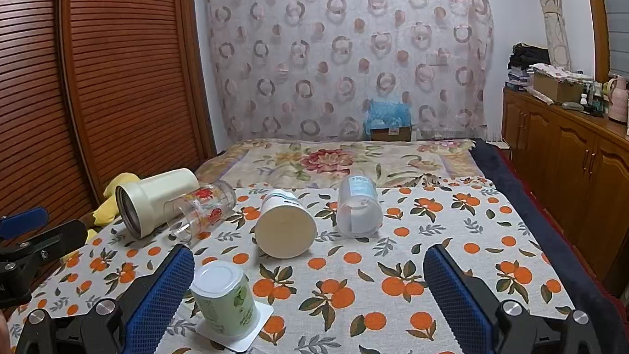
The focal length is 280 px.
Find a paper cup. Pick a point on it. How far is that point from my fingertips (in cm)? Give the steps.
Where the fingertips would meet: at (310, 247), depth ≈ 12.9 cm
Paper cup: at (285, 231), depth ≈ 32.2 cm
Ahead = object depth - fingertip depth = 32.2 - 12.9 = 19.3 cm
Right of the fingertips ≈ -2.7 cm
Down from the fingertips ≈ 3.6 cm
Distance = √(ahead² + right² + down²) = √(19.3² + (-2.7)² + 3.6²) = 19.8 cm
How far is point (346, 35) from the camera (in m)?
2.001
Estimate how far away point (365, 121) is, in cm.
221.1
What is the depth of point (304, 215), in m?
0.321
